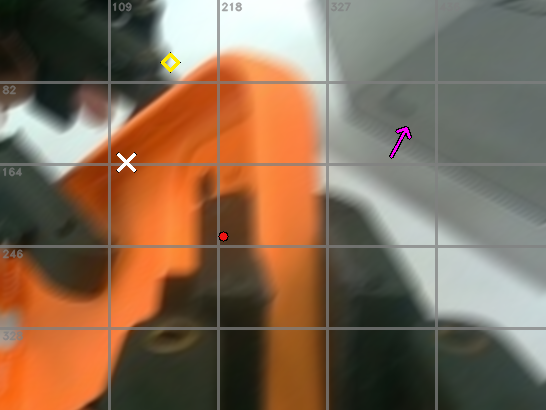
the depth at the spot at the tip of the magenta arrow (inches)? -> 11.5 inches.
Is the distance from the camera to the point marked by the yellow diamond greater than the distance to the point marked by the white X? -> Yep.
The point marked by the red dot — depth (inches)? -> 3.6 inches.
